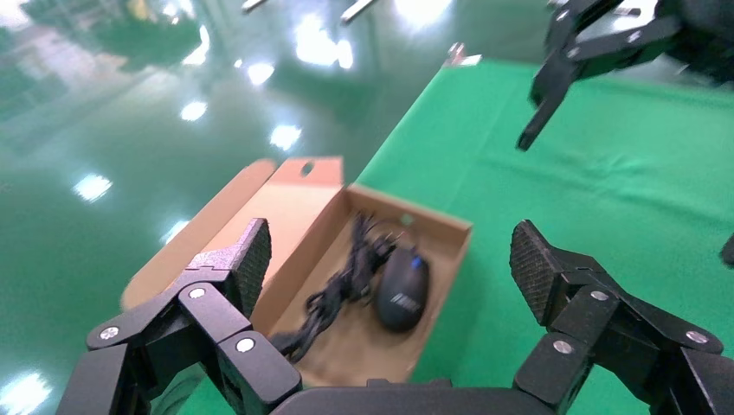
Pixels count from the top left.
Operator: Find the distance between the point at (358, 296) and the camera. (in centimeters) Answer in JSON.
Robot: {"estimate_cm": 38.4}
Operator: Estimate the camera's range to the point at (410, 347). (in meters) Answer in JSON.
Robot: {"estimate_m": 0.359}
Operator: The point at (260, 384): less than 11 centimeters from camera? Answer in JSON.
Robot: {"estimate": true}
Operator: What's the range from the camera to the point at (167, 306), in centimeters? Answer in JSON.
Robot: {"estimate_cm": 10.3}
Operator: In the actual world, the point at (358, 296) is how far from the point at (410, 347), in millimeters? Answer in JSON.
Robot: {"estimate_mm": 71}
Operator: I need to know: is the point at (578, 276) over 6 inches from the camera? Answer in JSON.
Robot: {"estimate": false}
